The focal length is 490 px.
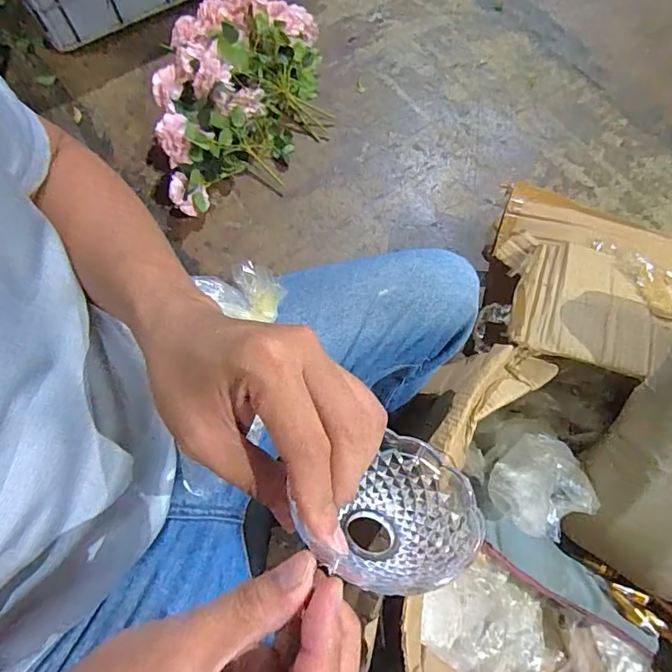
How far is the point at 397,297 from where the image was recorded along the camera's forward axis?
52.0 cm

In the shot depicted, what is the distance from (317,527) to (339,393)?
0.189ft

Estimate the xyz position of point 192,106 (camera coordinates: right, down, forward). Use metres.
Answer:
(-0.343, -0.550, 1.200)

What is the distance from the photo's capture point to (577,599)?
2.549 ft

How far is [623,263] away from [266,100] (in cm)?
92.5

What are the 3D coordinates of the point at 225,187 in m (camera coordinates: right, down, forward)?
(-0.264, -0.356, 1.195)

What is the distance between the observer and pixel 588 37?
1406 mm

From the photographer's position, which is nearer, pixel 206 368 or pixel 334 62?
pixel 206 368

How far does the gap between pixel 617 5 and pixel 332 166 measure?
107.4 cm

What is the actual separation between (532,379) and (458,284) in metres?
0.220

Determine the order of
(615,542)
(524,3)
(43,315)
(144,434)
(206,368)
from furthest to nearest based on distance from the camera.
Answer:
(524,3), (615,542), (144,434), (43,315), (206,368)

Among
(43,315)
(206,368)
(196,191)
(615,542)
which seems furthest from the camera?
(196,191)

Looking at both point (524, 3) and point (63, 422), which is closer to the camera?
point (63, 422)

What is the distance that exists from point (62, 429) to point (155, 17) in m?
1.464

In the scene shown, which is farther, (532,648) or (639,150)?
(639,150)

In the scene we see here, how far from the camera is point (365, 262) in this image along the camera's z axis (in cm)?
54.7

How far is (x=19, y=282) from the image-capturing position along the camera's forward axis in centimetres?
29.6

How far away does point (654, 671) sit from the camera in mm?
749

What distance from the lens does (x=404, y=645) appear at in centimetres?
49.2

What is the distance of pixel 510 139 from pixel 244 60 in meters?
0.702

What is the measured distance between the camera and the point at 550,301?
69.8 centimetres

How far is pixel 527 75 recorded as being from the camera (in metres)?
1.351

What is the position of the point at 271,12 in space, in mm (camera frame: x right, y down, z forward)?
(-162, -819, 1259)
